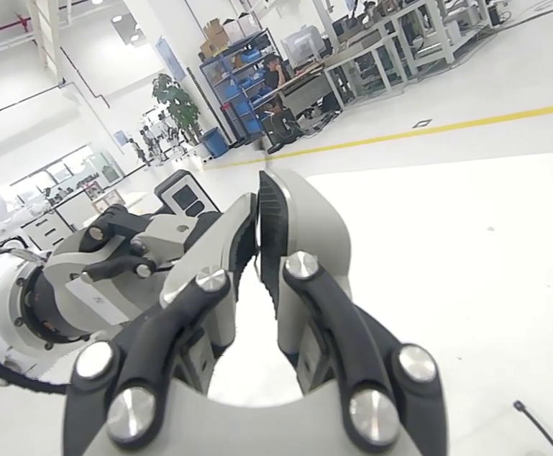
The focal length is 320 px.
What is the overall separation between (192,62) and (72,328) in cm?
480.9

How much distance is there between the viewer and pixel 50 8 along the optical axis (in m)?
5.052

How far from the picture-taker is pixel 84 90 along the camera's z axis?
604.0 centimetres

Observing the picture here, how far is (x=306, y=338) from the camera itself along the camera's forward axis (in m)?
0.091

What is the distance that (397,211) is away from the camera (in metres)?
0.539

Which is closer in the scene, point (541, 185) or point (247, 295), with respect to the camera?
point (541, 185)

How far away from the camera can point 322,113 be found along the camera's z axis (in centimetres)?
424.2

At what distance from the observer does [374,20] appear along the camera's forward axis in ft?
11.718

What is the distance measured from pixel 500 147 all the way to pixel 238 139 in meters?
3.696

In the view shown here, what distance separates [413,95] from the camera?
321.5 centimetres

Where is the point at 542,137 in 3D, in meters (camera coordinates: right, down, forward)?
(1.365, -0.481, 1.694)

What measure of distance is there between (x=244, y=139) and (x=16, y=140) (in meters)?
4.820

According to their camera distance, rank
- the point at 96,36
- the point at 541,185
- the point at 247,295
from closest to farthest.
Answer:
1. the point at 541,185
2. the point at 247,295
3. the point at 96,36

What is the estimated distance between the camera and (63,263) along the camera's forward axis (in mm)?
180

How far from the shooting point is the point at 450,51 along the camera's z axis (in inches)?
126.48

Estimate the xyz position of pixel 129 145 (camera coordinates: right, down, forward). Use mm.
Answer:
(-3030, -1719, 6235)

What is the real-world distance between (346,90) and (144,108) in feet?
13.549

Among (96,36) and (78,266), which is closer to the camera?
(78,266)

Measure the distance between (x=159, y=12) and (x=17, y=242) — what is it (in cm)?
338.9

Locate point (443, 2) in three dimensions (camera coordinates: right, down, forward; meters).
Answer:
(1.817, -2.479, 3.325)

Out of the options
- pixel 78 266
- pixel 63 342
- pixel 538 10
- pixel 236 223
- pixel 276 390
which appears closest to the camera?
pixel 236 223

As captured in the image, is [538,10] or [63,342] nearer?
[63,342]

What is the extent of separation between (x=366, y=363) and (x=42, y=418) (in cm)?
238.2
